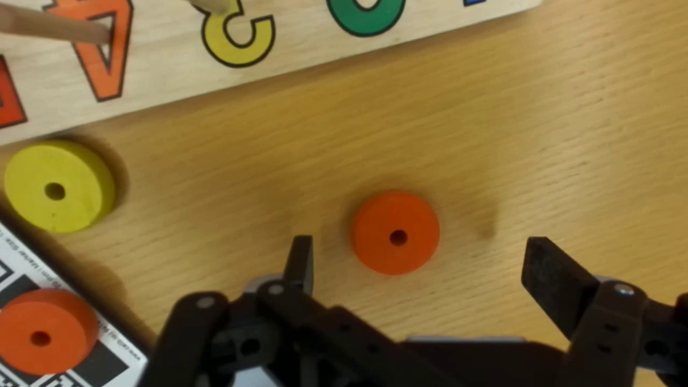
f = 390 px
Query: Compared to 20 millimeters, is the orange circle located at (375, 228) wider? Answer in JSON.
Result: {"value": true}
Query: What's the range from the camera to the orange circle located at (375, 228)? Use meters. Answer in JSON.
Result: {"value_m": 0.160}
